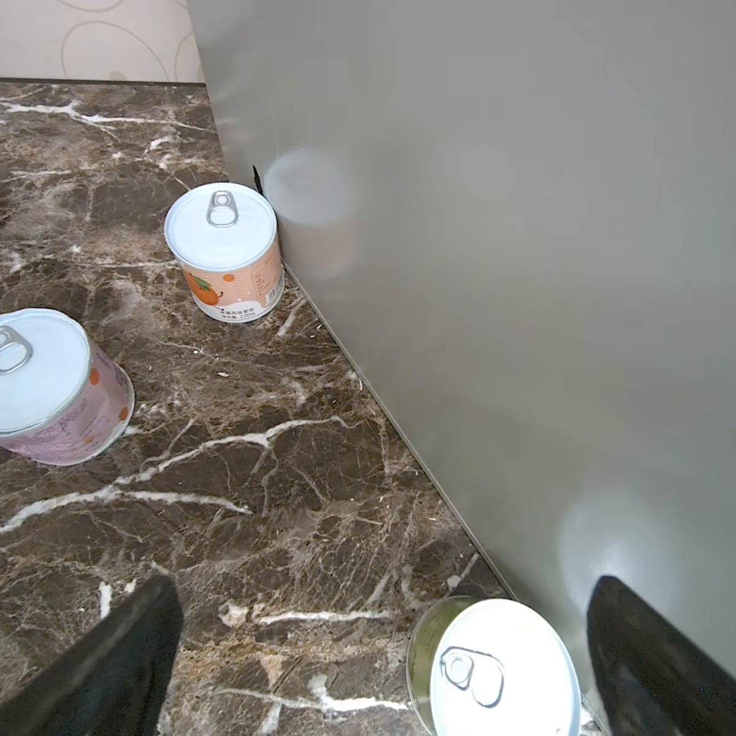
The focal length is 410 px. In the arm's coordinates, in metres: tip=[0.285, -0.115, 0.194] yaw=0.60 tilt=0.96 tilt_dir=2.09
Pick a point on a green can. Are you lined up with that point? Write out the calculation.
Green can: at (500, 668)
Spot straight below the gripper: (344, 605)
Gap right in the picture ≈ 0.074 m
Gap up in the picture ≈ -0.026 m
Picture right, in the arm's axes = (cos(yaw), sin(yaw)) = (cos(0.60), sin(0.60)) = (0.825, 0.565)
Picture up, in the arm's axes = (-sin(yaw), cos(yaw)) = (-0.565, 0.825)
Move = gap right × picture right + gap up × picture up = 0.074 × (0.825, 0.565) + (-0.026) × (-0.565, 0.825) = (0.076, 0.020) m
New position = tip + move = (0.285, -0.115) + (0.076, 0.020) = (0.361, -0.095) m
Length of the move = √(0.076² + 0.020²) = 0.079 m
Lined up (within 0.02 m)? 0.079 ≥ 0.02, so no
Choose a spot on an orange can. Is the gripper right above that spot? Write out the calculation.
Orange can: at (222, 252)
Spot straight below the gripper: (344, 605)
Gap right in the picture ≈ -0.092 m
Gap up in the picture ≈ 0.201 m
Picture right, in the arm's axes = (cos(yaw), sin(yaw)) = (cos(0.60), sin(0.60)) = (0.825, 0.565)
Picture up, in the arm's axes = (-sin(yaw), cos(yaw)) = (-0.565, 0.825)
Move = gap right × picture right + gap up × picture up = -0.092 × (0.825, 0.565) + 0.201 × (-0.565, 0.825) = (-0.189, 0.114) m
New position = tip + move = (0.285, -0.115) + (-0.189, 0.114) = (0.096, -0.001) m
Length of the move = √((-0.189)² + 0.114²) = 0.221 m
Lined up (within 0.02 m)? 0.221 ≥ 0.02, so no
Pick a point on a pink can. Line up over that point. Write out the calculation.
Pink can: at (34, 383)
Spot straight below the gripper: (344, 605)
Gap right in the picture ≈ -0.180 m
Gap up in the picture ≈ 0.106 m
Picture right, in the arm's axes = (cos(yaw), sin(yaw)) = (cos(0.60), sin(0.60)) = (0.825, 0.565)
Picture up, in the arm's axes = (-sin(yaw), cos(yaw)) = (-0.565, 0.825)
Move = gap right × picture right + gap up × picture up = -0.180 × (0.825, 0.565) + 0.106 × (-0.565, 0.825) = (-0.208, -0.014) m
New position = tip + move = (0.285, -0.115) + (-0.208, -0.014) = (0.077, -0.129) m
Length of the move = √((-0.208)² + (-0.014)²) = 0.208 m
Lined up before the move (within 0.02 m)? 0.208 ≥ 0.02, so no
